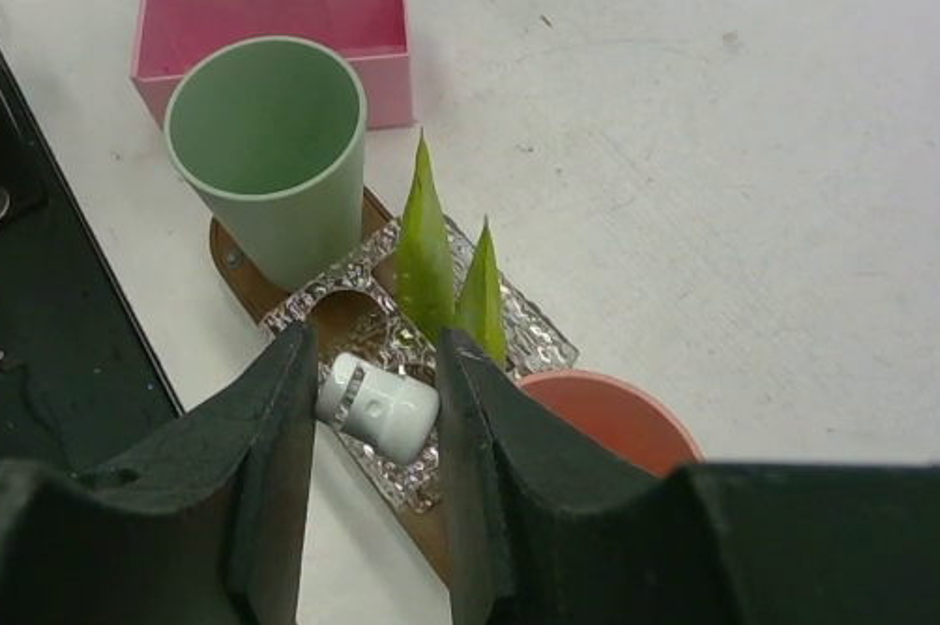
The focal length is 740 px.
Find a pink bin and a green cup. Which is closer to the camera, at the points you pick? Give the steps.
Pink bin: pixel (352, 12), depth ≈ 49.1 cm
Green cup: pixel (266, 122), depth ≈ 37.5 cm
Depths: 37.5 < 49.1
Closer: green cup
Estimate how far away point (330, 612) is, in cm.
36.9
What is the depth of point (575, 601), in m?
0.051
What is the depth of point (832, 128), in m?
0.477
